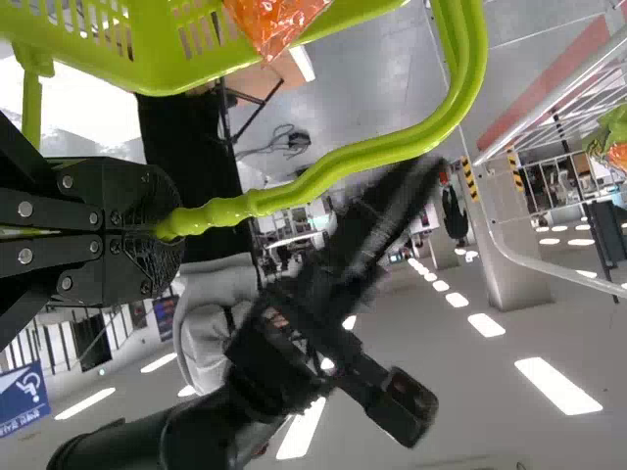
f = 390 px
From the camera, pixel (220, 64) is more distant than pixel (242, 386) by 5.3 cm.
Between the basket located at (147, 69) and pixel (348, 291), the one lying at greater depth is the basket located at (147, 69).
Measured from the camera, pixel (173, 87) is 37.9 cm away.
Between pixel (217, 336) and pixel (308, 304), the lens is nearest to pixel (308, 304).
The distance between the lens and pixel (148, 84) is 36.9 cm.
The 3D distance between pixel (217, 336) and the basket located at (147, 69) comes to 122.2 cm.
